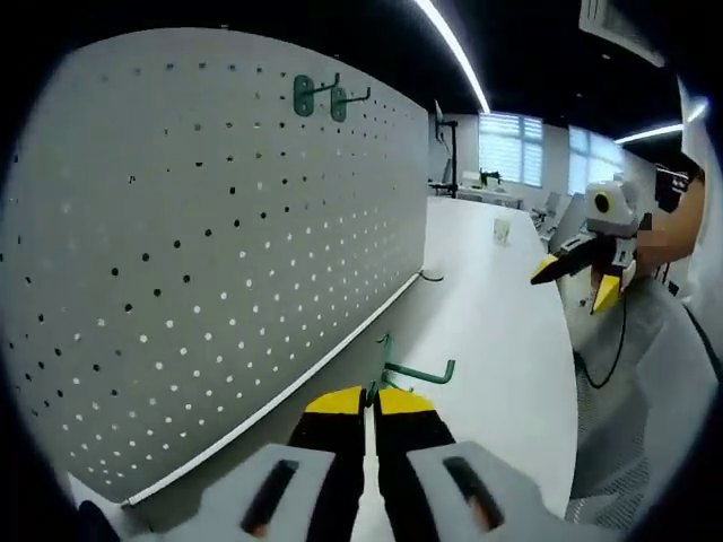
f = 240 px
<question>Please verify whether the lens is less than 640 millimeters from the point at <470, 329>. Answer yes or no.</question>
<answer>yes</answer>
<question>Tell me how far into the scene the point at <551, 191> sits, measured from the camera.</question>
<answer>Approximately 4114 millimeters.</answer>
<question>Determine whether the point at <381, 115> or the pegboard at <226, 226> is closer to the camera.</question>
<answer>The pegboard at <226, 226> is in front.</answer>
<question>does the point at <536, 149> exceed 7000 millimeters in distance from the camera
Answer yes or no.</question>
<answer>no</answer>
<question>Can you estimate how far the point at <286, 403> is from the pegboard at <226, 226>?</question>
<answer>approx 207 millimeters</answer>
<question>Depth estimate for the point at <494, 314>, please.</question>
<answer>Roughly 392 millimeters.</answer>
